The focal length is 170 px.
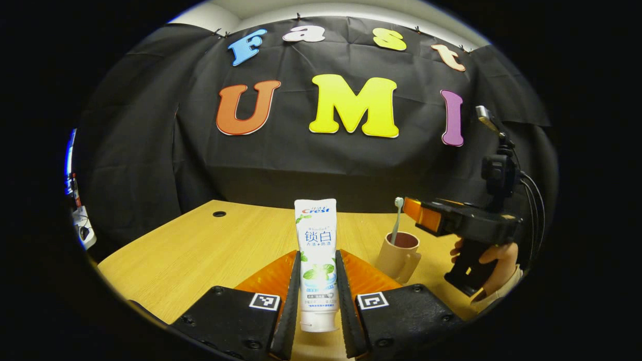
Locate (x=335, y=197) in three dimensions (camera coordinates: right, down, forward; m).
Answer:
(0.055, 0.071, 0.622)

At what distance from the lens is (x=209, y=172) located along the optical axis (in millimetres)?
579

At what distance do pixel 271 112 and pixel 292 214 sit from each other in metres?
0.45

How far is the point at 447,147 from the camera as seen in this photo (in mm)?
543

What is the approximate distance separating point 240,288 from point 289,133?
580 mm

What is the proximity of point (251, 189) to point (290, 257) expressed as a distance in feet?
1.81

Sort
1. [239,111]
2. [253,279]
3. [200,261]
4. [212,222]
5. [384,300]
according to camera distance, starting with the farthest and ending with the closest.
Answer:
[239,111]
[212,222]
[200,261]
[253,279]
[384,300]

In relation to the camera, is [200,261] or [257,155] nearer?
[200,261]

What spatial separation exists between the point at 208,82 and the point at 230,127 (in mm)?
332

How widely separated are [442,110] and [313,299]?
80.4 centimetres

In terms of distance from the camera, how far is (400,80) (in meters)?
0.51

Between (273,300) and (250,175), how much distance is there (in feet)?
1.97

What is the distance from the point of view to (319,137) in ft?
1.90

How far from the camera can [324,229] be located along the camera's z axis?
0.13 metres

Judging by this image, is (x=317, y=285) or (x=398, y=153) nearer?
(x=317, y=285)

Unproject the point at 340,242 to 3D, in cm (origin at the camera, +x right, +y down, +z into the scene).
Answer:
(5.4, 19.1, 42.2)

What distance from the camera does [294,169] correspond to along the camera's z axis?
1.952ft

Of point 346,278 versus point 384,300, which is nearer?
point 384,300

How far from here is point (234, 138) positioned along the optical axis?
571mm

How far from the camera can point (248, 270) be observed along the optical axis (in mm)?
266

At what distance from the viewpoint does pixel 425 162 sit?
571 millimetres

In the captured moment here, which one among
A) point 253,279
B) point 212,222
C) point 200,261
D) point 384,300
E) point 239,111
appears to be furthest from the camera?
point 239,111

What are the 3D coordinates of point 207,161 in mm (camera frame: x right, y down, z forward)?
(-469, -93, 563)
